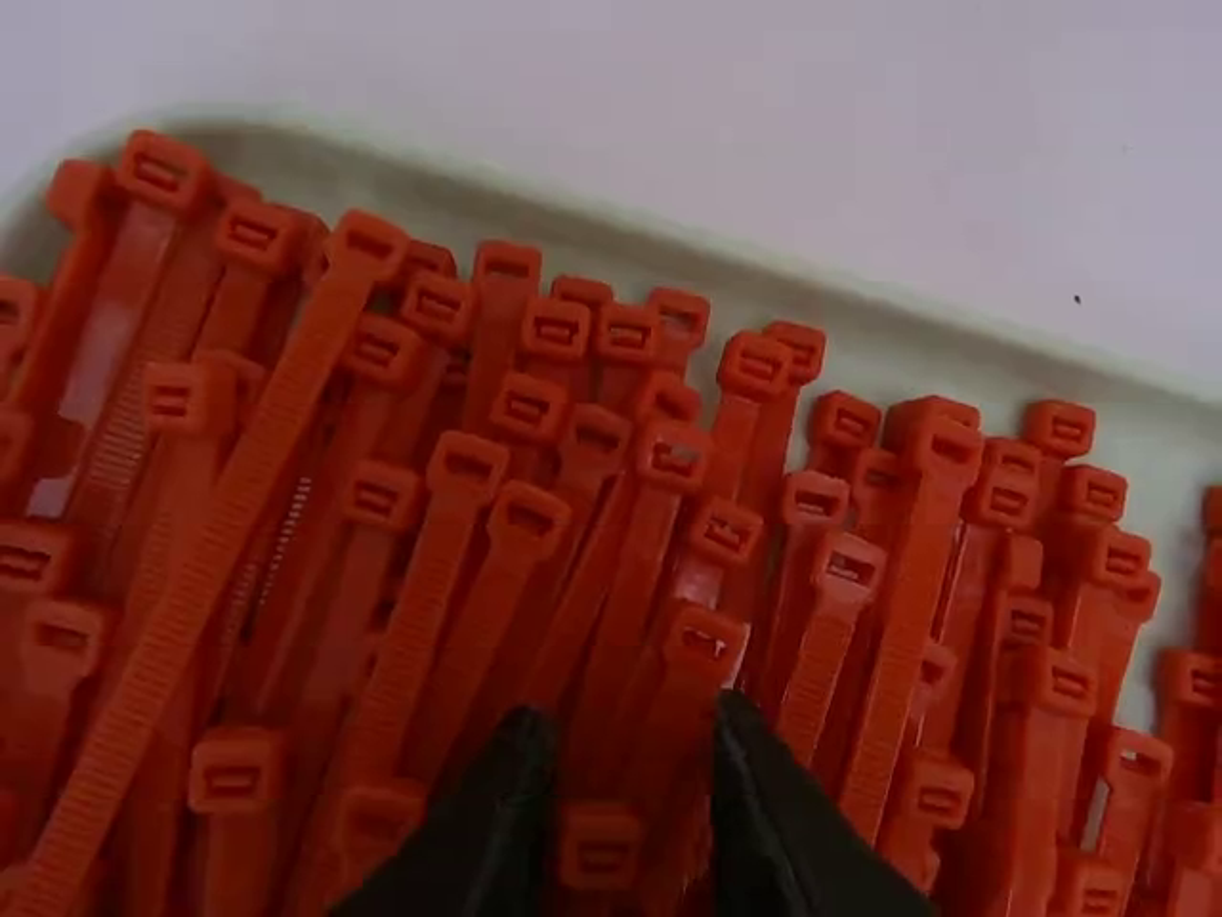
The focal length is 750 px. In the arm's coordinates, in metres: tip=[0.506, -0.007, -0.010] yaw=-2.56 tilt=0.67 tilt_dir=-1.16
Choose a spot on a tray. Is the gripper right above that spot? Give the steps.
Tray: pixel (888, 352)
Going straight down, the gripper lands at: (631, 736)
Offset right in the picture: about 0.041 m
Offset up in the picture: about 0.055 m
Picture right, in the arm's axes = (cos(yaw), sin(yaw)) = (cos(-2.56), sin(-2.56)) = (-0.836, -0.549)
Picture up, in the arm's axes = (-sin(yaw), cos(yaw)) = (0.549, -0.836)
Move = offset right * picture right + offset up * picture up = 0.041 * (-0.836, -0.549) + 0.055 * (0.549, -0.836) = (-0.004, -0.068) m
New position = tip + move = (0.506, -0.007) + (-0.004, -0.068) = (0.502, -0.075) m
Length of the move = sqrt((-0.004)^2 + (-0.068)^2) = 0.068 m
Lined up (within 0.02 m)? 0.068 >= 0.02, so no
